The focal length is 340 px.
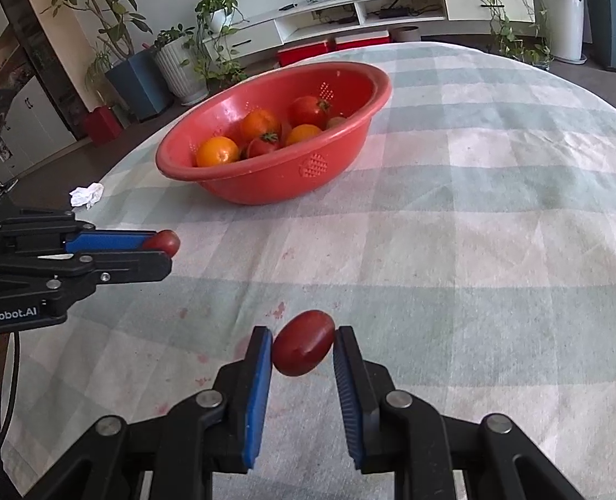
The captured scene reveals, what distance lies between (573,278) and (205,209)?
0.895ft

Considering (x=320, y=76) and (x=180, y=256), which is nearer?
(x=180, y=256)

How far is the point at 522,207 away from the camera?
18.0cm

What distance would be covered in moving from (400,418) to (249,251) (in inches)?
6.68

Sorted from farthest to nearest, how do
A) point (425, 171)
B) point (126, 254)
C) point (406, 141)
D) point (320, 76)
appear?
point (320, 76), point (406, 141), point (425, 171), point (126, 254)

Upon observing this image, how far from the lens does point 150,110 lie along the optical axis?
226.3 cm

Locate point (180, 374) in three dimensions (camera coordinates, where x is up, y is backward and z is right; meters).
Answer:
(-0.071, -0.174, -0.073)

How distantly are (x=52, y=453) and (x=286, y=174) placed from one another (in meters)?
0.250

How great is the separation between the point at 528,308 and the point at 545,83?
1.012ft

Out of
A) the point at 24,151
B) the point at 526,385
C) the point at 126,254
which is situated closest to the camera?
the point at 526,385

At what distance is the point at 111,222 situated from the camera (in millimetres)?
315

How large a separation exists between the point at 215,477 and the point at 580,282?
0.209 meters

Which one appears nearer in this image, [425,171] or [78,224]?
[78,224]

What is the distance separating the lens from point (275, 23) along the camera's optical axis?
1672mm

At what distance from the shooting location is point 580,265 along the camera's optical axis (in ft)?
0.459

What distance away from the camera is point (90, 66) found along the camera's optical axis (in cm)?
213.8

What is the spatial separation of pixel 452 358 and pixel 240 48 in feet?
7.203

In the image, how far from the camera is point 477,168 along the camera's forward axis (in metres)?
0.215

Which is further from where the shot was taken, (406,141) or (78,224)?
(406,141)

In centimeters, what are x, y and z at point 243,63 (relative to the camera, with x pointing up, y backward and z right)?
(131.1, -206.6, -44.9)

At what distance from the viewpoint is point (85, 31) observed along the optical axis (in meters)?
2.066

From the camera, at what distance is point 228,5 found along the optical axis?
1706 mm

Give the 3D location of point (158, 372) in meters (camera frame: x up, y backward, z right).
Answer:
(-0.074, -0.177, -0.089)
